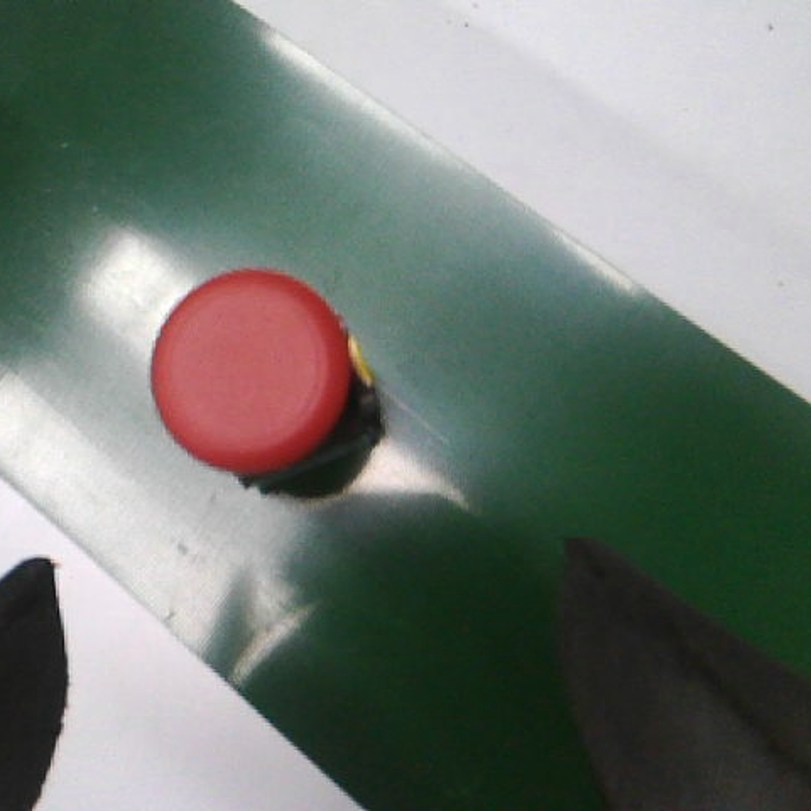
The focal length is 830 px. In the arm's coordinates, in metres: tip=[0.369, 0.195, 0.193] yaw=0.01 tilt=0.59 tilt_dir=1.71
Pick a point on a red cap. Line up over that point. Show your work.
Red cap: pixel (252, 370)
Spot straight below the gripper: (355, 596)
Error right in the picture ≈ -0.013 m
Error up in the picture ≈ 0.038 m
Picture right, in the arm's axes = (cos(yaw), sin(yaw)) = (cos(0.01), sin(0.01)) = (1.000, 0.010)
Picture up, in the arm's axes = (-sin(yaw), cos(yaw)) = (-0.010, 1.000)
Move = error right × picture right + error up × picture up = -0.013 × (1.000, 0.010) + 0.038 × (-0.010, 1.000) = (-0.013, 0.038) m
New position = tip + move = (0.369, 0.195) + (-0.013, 0.038) = (0.356, 0.233) m
Length of the move = √((-0.013)² + 0.038²) = 0.040 m
Lined up before moving (within 0.02 m)? 0.040 ≥ 0.02, so no
